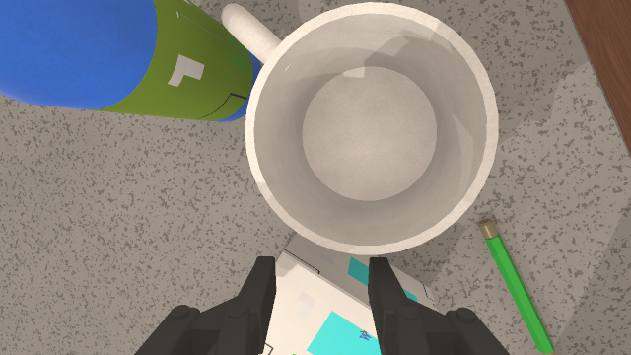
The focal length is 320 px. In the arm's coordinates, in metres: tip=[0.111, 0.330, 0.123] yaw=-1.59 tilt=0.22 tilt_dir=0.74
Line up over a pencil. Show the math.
Pencil: at (516, 286)
Going straight down, the gripper lands at: (339, 227)
Offset right in the image: about 0.089 m
Offset up in the image: about -0.024 m
Image right, in the arm's axes = (cos(yaw), sin(yaw)) = (cos(-1.59), sin(-1.59)) = (-0.019, -1.000)
Image up, in the arm's axes = (-sin(yaw), cos(yaw)) = (1.000, -0.019)
Move = offset right * image right + offset up * image up = 0.089 * (-0.019, -1.000) + (-0.024) * (1.000, -0.019) = (-0.026, -0.089) m
New position = tip + move = (0.111, 0.330) + (-0.026, -0.089) = (0.085, 0.241) m
Distance to move = sqrt((-0.026)^2 + (-0.089)^2) = 0.093 m
Lined up before the move (within 0.02 m)? 0.093 >= 0.02, so no
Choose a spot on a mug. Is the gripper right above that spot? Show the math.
Mug: at (367, 125)
Going straight down, the gripper lands at: (339, 227)
Offset right in the image: about 0.015 m
Offset up in the image: about 0.056 m
Image right, in the arm's axes = (cos(yaw), sin(yaw)) = (cos(-1.59), sin(-1.59)) = (-0.019, -1.000)
Image up, in the arm's axes = (-sin(yaw), cos(yaw)) = (1.000, -0.019)
Move = offset right * image right + offset up * image up = 0.015 * (-0.019, -1.000) + 0.056 * (1.000, -0.019) = (0.056, -0.016) m
New position = tip + move = (0.111, 0.330) + (0.056, -0.016) = (0.167, 0.314) m
Distance to move = sqrt(0.056^2 + (-0.016)^2) = 0.058 m
Lined up (within 0.02 m)? 0.058 >= 0.02, so no
